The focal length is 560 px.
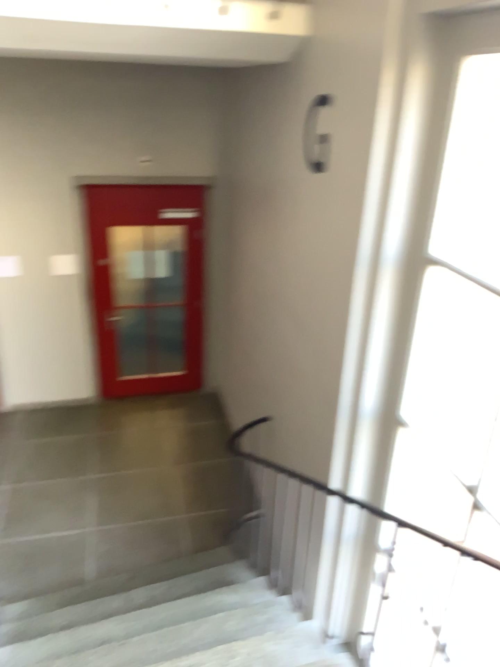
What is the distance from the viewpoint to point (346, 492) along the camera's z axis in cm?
321

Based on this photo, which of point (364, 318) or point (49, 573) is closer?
point (364, 318)

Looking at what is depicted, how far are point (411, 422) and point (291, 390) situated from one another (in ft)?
3.61

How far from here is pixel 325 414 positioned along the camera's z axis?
3.21m

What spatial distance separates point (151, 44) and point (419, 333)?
2.07 m

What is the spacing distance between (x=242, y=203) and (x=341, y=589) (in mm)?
3056

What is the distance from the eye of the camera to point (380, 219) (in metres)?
2.60

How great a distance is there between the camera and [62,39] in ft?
9.13

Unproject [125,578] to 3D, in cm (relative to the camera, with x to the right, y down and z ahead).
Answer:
(-89, 174, 397)

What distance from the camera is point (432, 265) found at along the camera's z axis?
2.55 meters

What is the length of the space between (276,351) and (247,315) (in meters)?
0.78

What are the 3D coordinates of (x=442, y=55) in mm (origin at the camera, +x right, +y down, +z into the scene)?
(779, -1125, 2283)

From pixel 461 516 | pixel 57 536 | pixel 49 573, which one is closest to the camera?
pixel 461 516

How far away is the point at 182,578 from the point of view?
3812 mm

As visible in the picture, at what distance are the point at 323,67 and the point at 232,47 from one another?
595 mm

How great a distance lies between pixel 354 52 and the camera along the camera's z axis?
8.43 feet

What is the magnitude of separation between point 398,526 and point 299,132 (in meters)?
2.27

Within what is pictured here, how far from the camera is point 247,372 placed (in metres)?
4.89

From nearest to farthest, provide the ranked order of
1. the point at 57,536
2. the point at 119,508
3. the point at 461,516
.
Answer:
the point at 461,516
the point at 57,536
the point at 119,508

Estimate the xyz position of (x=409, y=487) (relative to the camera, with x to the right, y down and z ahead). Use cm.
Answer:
(76, 75, 269)

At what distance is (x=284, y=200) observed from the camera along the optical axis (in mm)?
3727

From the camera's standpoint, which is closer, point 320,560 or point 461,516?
point 461,516
